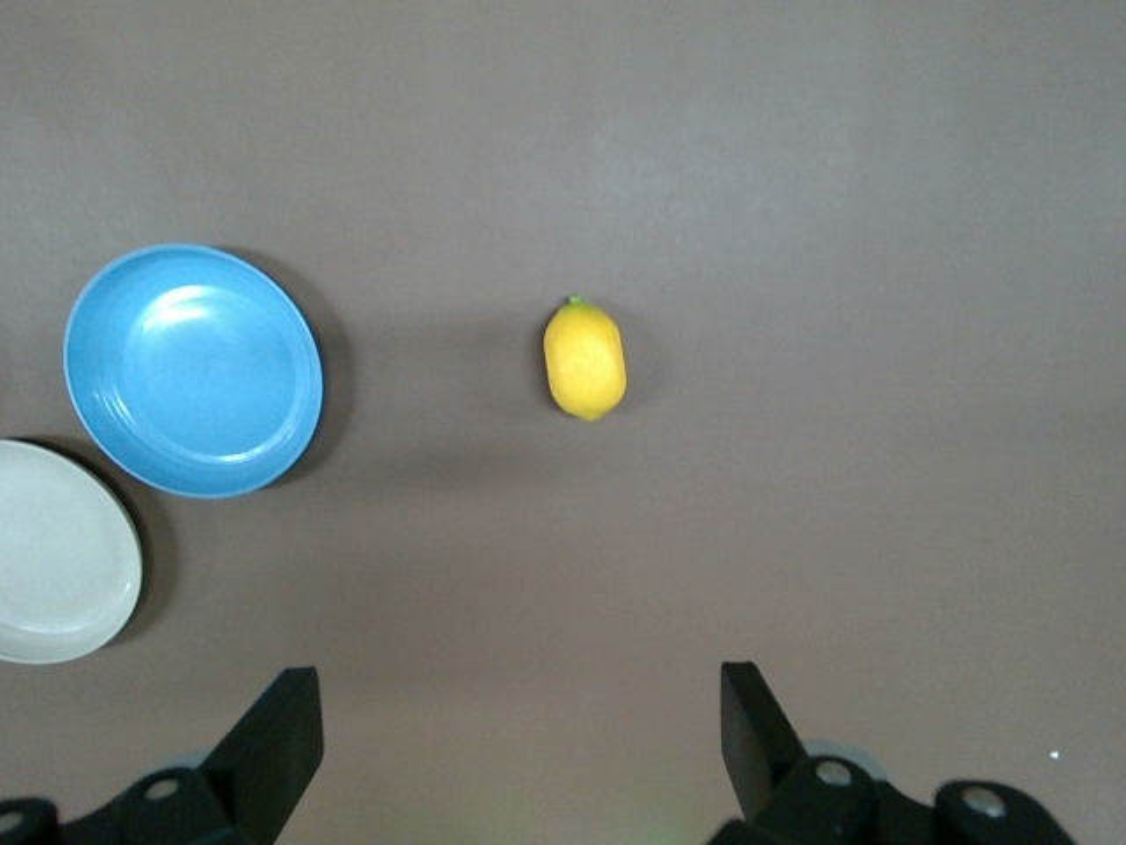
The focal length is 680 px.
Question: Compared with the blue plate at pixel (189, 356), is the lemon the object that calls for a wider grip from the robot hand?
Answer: no

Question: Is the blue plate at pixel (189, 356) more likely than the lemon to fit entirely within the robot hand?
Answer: no

